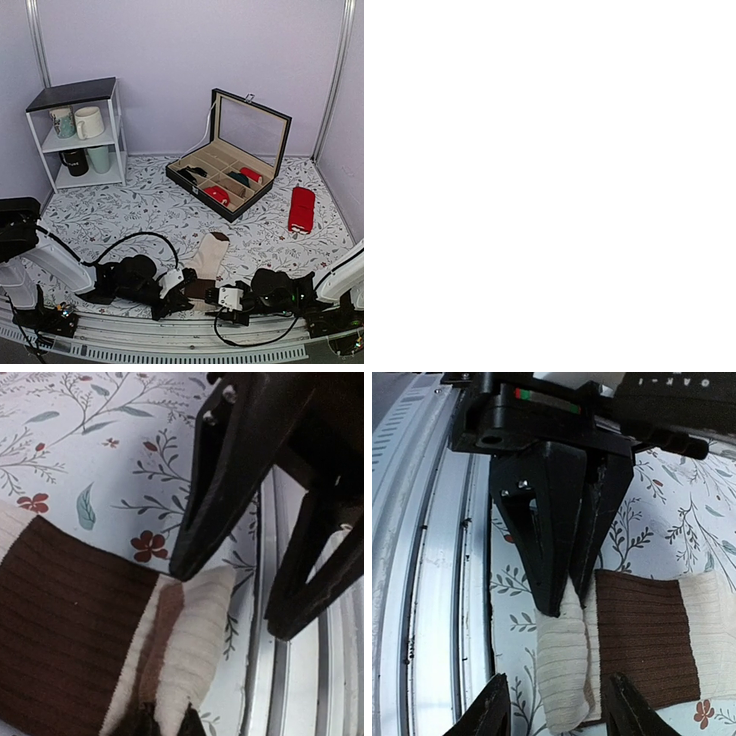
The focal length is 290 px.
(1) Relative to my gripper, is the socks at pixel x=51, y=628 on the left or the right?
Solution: Left.
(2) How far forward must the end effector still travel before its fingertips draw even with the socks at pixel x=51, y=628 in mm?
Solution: 22 mm.
